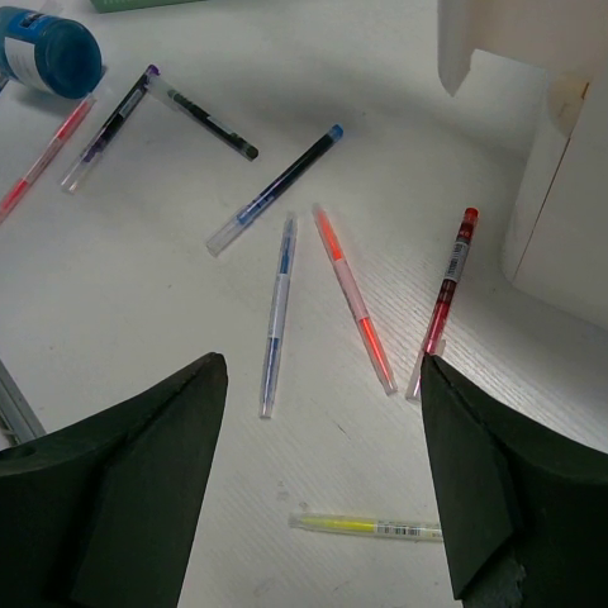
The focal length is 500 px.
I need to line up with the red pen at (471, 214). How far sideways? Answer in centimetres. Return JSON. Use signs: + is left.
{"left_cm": -9.6}
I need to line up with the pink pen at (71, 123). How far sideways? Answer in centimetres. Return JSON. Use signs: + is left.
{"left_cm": 24.6}
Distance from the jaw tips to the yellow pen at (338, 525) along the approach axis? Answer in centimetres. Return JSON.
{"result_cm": 0.8}
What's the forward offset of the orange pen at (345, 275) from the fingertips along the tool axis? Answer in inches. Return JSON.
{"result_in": 6.3}
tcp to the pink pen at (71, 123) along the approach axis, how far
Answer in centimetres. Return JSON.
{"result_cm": 33.6}
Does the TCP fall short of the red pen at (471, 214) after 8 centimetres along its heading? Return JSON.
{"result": true}
